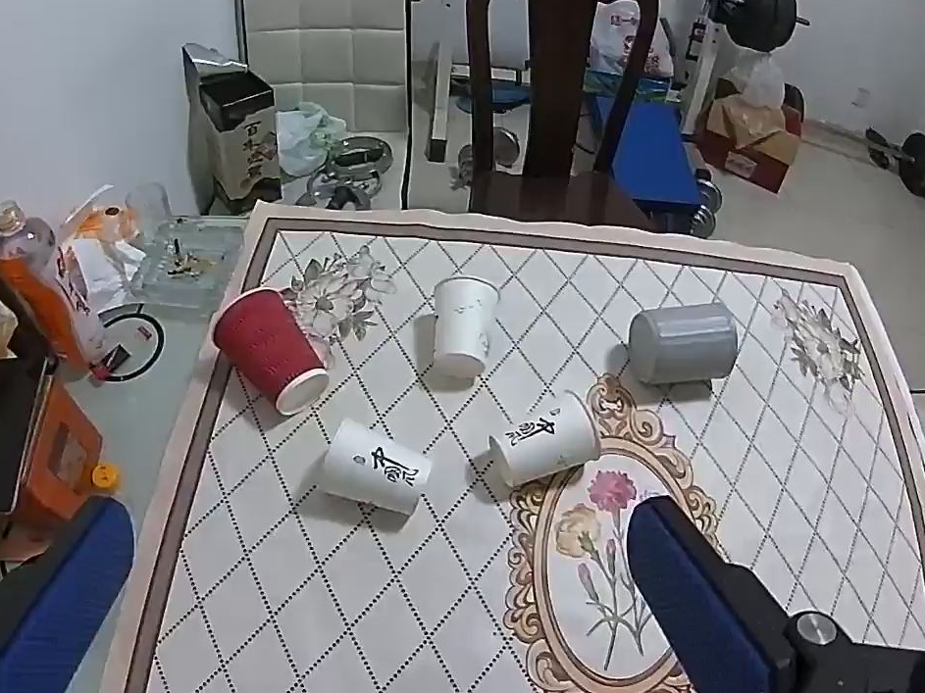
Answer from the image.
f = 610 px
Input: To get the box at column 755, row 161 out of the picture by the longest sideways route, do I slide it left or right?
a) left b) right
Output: a)
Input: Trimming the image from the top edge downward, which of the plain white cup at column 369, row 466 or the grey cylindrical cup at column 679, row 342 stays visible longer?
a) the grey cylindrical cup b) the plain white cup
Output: b)
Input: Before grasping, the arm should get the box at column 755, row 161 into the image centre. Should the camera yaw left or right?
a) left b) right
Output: b)
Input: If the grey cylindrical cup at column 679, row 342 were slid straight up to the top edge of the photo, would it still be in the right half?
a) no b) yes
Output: b)
